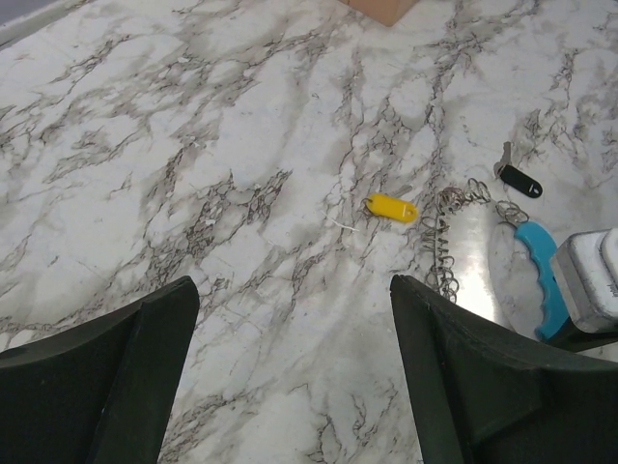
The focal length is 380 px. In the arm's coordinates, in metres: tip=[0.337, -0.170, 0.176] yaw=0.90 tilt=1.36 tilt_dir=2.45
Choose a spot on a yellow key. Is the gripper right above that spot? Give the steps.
Yellow key: at (389, 205)
Where the gripper would land: (284, 359)
Offset right in the picture ~ 0.093 m
Offset up in the picture ~ 0.137 m
Picture right, in the arm's axes = (cos(yaw), sin(yaw)) = (cos(0.90), sin(0.90)) = (0.622, 0.783)
Picture up, in the arm's axes = (-sin(yaw), cos(yaw)) = (-0.783, 0.622)
Move = offset right * picture right + offset up * picture up = 0.093 * (0.622, 0.783) + 0.137 * (-0.783, 0.622) = (-0.049, 0.158) m
New position = tip + move = (0.337, -0.170) + (-0.049, 0.158) = (0.288, -0.012) m
Length of the move = sqrt((-0.049)**2 + 0.158**2) = 0.165 m
Lined up (within 0.02 m)? 0.165 >= 0.02, so no
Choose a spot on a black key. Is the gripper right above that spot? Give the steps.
Black key: at (521, 180)
Where the gripper would land: (284, 359)
Offset right in the picture ~ 0.237 m
Offset up in the picture ~ 0.177 m
Picture right, in the arm's axes = (cos(yaw), sin(yaw)) = (cos(0.90), sin(0.90)) = (0.622, 0.783)
Picture up, in the arm's axes = (-sin(yaw), cos(yaw)) = (-0.783, 0.622)
Move = offset right * picture right + offset up * picture up = 0.237 * (0.622, 0.783) + 0.177 * (-0.783, 0.622) = (0.009, 0.296) m
New position = tip + move = (0.337, -0.170) + (0.009, 0.296) = (0.346, 0.126) m
Length of the move = sqrt(0.009**2 + 0.296**2) = 0.296 m
Lined up (within 0.02 m)? 0.296 >= 0.02, so no
